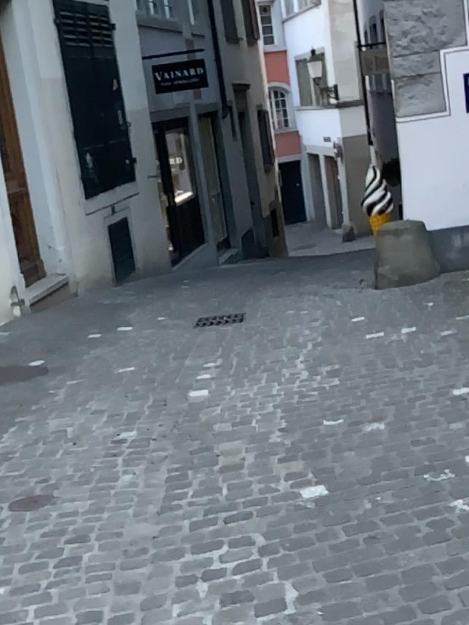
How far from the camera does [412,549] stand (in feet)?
10.8

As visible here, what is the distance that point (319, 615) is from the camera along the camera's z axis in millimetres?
3004

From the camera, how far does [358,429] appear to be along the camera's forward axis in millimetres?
4637

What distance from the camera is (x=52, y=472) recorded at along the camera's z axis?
15.6 feet

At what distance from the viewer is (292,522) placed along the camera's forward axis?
3.72 m
